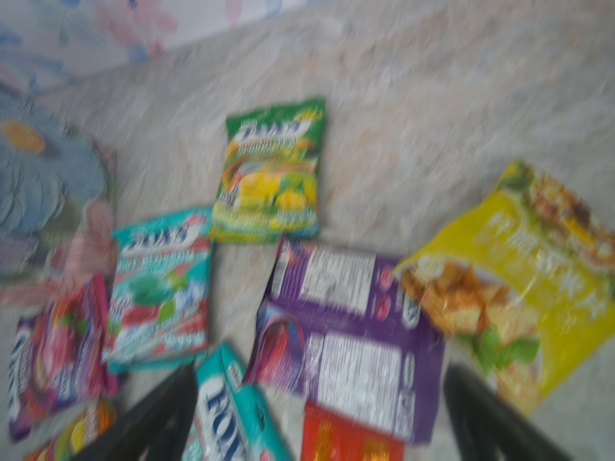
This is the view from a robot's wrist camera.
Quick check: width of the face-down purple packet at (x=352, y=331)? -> Approximately 16.6 cm.
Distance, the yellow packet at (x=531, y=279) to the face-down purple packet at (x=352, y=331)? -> Approximately 13.9 cm.
